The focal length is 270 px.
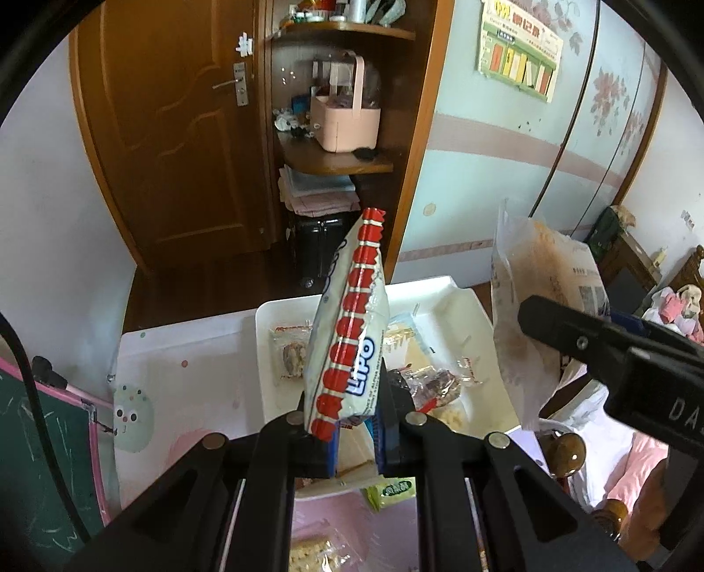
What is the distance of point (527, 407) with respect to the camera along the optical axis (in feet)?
0.380

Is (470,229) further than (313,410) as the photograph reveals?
Yes

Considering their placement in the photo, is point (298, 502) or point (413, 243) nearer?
point (298, 502)

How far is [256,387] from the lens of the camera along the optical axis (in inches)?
13.97

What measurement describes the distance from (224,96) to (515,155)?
112.5cm

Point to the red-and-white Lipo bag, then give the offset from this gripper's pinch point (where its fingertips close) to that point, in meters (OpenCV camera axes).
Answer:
(350, 328), offset (0.000, -0.027, -0.058)

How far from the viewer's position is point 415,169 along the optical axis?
68.0 centimetres

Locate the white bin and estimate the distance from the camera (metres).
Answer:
[445, 304], 0.436 metres

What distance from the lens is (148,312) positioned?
1.095m

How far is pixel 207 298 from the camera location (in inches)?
47.18

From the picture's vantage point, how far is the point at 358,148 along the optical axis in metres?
0.754

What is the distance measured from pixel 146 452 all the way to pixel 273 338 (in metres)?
0.277

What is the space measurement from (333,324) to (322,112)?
0.825m

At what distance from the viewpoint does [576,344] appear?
0.075 metres

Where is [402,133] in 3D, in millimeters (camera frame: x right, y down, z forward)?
(142, -444, 626)

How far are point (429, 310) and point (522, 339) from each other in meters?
0.336

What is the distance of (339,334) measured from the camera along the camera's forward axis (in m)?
0.073

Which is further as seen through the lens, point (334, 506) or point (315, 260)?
point (315, 260)

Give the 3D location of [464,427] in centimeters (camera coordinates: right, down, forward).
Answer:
(15.6, 17.6, 31.6)
